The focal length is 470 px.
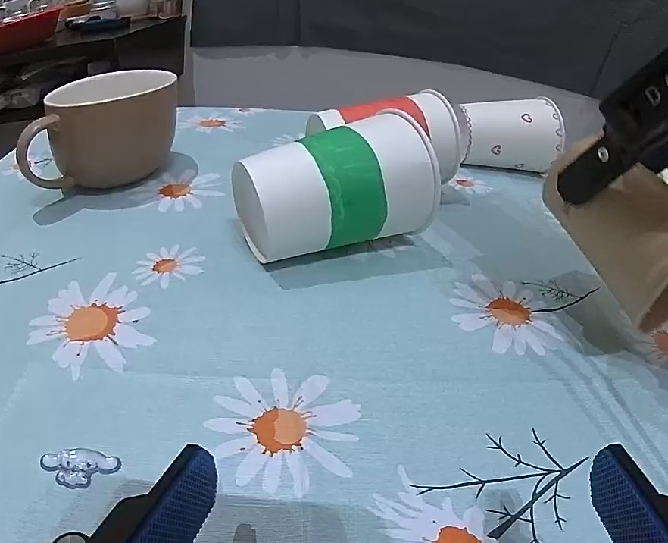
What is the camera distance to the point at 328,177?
8.56 inches

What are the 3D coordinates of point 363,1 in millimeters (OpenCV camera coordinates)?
(42, -573, 872)

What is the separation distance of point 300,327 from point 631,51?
3.738ft

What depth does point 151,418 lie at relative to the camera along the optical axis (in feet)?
0.515

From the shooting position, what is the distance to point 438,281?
0.803 ft

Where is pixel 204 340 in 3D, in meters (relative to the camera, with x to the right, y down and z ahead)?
(-0.056, 0.028, 0.194)

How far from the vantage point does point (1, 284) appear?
0.694 feet

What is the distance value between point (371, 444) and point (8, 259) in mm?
234

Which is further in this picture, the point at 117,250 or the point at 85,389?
the point at 117,250

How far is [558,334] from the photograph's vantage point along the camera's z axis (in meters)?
0.217

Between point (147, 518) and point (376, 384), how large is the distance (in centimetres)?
11.9

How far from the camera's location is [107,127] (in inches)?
10.54

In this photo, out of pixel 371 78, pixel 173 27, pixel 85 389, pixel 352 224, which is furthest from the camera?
pixel 371 78

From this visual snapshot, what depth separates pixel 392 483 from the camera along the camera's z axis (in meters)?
0.144

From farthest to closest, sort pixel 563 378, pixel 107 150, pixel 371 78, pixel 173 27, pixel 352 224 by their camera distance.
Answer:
pixel 371 78 → pixel 173 27 → pixel 107 150 → pixel 352 224 → pixel 563 378

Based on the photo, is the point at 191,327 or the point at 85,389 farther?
the point at 191,327

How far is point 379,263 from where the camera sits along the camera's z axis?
25.3 cm

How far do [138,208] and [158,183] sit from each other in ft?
0.126

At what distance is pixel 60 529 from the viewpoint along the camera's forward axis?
0.114 meters

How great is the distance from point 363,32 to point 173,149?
2.305 feet

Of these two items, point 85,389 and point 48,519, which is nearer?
point 48,519

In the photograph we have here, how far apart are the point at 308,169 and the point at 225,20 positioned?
87.9cm

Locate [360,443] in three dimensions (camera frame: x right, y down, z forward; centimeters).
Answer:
(0.8, 6.0, 15.7)
